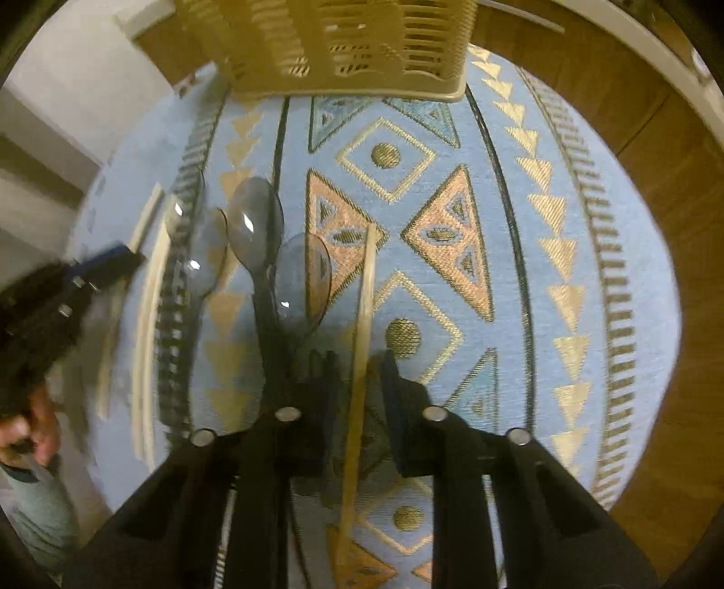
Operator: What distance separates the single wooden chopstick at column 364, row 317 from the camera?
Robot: The camera is 13.3 cm from the single wooden chopstick at column 364, row 317.
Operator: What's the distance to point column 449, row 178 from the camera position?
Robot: Somewhere near 14.0 cm.
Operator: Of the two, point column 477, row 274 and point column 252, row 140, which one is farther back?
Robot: Looks like point column 252, row 140.
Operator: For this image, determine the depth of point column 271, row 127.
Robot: Its depth is about 16.1 cm.
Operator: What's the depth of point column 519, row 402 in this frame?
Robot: I'd say 11.7 cm.
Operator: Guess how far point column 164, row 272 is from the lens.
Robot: Somewhere near 15.2 cm.
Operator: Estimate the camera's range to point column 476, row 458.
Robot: I'd estimate 6.2 cm.
